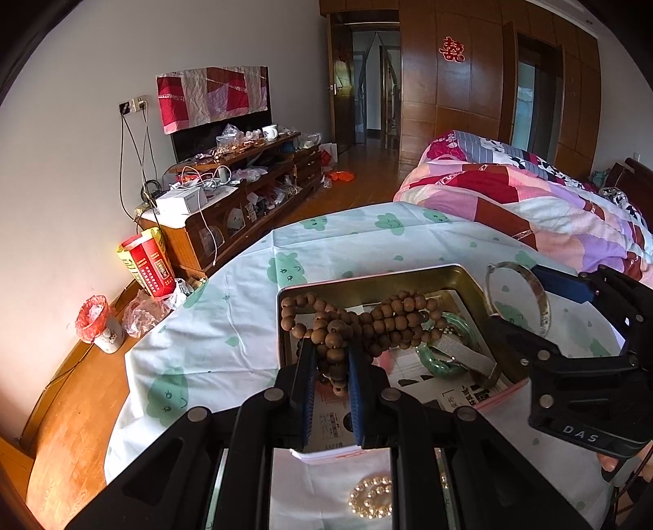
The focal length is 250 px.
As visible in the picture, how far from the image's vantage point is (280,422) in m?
0.07

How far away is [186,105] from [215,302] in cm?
130.8

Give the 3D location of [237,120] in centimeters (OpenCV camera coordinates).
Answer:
(-59.7, -105.3, 131.7)

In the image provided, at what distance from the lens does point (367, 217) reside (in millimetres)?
399

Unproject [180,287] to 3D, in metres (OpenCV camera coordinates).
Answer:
(-0.746, 0.034, 1.102)

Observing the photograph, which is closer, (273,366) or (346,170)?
(273,366)

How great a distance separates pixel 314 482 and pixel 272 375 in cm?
10.1

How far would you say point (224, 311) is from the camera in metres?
0.26

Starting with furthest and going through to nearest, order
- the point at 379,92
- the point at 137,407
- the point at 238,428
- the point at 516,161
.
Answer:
the point at 379,92
the point at 516,161
the point at 137,407
the point at 238,428

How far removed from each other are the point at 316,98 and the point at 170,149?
6.217ft

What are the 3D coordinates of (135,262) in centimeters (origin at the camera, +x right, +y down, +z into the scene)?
(-92.8, -8.7, 93.8)

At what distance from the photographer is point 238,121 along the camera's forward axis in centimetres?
132.6

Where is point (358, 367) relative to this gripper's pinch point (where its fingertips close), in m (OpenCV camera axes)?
(0.011, -0.002, -0.040)

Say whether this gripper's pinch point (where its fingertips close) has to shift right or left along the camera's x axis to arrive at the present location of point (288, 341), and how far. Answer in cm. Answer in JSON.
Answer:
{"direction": "left", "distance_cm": 3.6}

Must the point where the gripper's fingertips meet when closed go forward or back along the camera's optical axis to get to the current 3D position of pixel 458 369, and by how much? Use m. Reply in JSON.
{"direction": "forward", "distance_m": 0.055}

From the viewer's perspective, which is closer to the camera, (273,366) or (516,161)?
(273,366)

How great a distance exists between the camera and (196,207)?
0.94m

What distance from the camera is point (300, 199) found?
6.005 feet

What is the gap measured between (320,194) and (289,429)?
2.09 m

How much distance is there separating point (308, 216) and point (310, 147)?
1.843ft

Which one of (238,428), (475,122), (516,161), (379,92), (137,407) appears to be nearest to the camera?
(238,428)

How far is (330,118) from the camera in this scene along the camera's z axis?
8.748ft

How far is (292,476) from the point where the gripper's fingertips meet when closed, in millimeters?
111

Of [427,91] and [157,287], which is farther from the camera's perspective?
[427,91]

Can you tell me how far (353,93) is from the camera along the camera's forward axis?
9.864 ft

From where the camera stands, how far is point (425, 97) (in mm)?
2126

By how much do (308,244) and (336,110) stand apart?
3.13m
